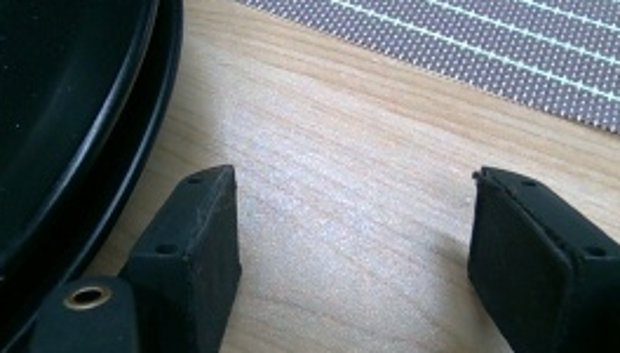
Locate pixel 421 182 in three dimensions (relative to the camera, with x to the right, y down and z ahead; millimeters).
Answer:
(26, 1, 119)

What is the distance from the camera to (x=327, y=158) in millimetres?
123

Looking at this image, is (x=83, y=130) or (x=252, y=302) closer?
(x=83, y=130)

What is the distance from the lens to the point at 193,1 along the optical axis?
151 millimetres

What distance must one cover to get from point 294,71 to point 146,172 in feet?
0.153

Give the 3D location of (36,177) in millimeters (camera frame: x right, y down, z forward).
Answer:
(-44, 0, 81)

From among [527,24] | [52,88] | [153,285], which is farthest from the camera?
[527,24]

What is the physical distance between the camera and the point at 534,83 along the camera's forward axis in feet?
0.441

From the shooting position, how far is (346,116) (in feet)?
0.424

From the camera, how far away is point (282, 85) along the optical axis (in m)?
0.134

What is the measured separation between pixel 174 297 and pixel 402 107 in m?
0.084

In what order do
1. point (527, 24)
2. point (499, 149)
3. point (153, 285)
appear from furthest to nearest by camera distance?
1. point (527, 24)
2. point (499, 149)
3. point (153, 285)

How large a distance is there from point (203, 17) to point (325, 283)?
0.086 m

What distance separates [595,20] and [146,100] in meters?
0.127

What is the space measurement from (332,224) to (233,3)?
0.249 feet

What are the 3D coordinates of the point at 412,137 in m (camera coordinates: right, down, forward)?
(0.025, -0.009, 0.126)

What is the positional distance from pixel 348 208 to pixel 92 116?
58 mm

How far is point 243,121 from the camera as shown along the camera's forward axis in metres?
0.129

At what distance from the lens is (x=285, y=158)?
123 millimetres

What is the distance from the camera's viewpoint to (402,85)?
0.134 m

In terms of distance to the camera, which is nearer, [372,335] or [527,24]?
[372,335]

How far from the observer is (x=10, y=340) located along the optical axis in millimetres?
67

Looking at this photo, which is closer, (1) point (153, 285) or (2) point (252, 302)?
(1) point (153, 285)
